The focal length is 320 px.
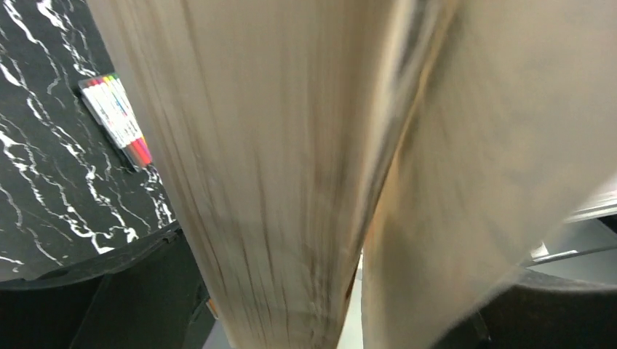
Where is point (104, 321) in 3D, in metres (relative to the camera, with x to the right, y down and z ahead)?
(-0.045, 0.032, 0.070)

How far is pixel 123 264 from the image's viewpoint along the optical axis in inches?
3.22

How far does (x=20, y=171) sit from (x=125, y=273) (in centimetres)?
37.5

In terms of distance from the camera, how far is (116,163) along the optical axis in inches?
18.33

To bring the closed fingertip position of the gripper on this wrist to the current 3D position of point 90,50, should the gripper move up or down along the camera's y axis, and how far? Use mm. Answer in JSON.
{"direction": "up", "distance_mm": 213}

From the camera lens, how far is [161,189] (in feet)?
1.768

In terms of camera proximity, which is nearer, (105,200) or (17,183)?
(17,183)

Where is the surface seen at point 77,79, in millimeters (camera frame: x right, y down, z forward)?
(-320, -139, 441)

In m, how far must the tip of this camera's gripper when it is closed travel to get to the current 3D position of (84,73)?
0.473

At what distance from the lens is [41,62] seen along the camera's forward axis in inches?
15.69

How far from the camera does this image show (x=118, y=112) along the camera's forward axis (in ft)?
1.571

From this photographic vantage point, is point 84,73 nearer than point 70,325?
No

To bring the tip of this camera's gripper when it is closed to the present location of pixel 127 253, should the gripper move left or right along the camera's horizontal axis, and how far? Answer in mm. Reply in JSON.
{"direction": "left", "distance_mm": 49}

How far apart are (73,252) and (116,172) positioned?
0.133m

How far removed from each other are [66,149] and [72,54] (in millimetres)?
152

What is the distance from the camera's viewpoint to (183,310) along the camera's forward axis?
11.7 cm

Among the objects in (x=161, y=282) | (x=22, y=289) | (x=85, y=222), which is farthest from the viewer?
(x=85, y=222)

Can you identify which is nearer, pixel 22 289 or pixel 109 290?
pixel 22 289

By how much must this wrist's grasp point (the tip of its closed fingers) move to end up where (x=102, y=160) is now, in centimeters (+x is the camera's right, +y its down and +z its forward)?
(-28.3, -4.2, 29.6)

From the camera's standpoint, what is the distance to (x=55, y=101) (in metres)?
0.403

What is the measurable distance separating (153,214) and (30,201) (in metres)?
0.179

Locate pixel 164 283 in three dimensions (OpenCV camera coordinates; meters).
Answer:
(-0.045, 0.034, 0.101)

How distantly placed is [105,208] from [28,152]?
0.110m

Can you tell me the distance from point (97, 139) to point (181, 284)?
424 millimetres

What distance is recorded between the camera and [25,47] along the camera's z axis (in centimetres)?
38.5

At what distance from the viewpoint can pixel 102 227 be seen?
417 millimetres

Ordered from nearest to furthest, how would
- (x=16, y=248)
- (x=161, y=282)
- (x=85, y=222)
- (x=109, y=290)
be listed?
(x=109, y=290) → (x=161, y=282) → (x=16, y=248) → (x=85, y=222)
